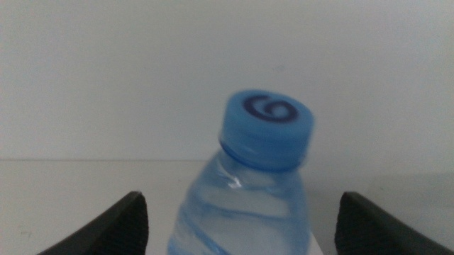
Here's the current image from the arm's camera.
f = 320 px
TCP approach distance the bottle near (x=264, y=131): 22 cm
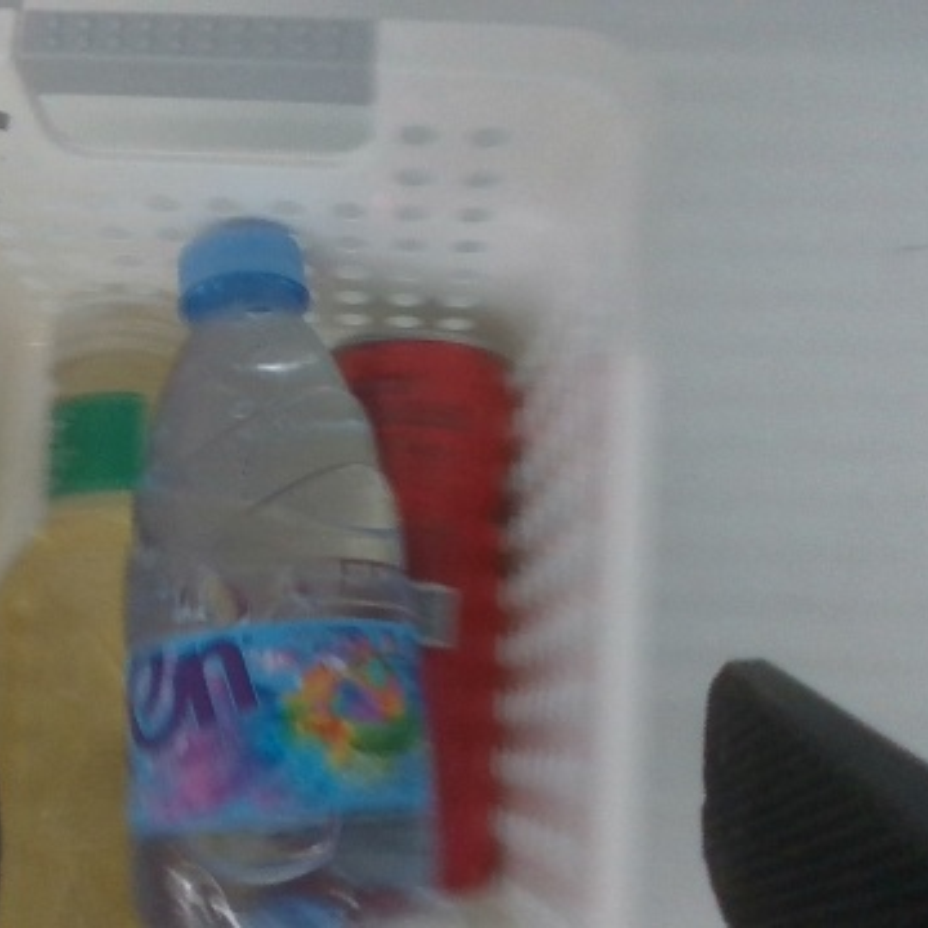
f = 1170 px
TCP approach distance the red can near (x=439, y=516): 17 cm
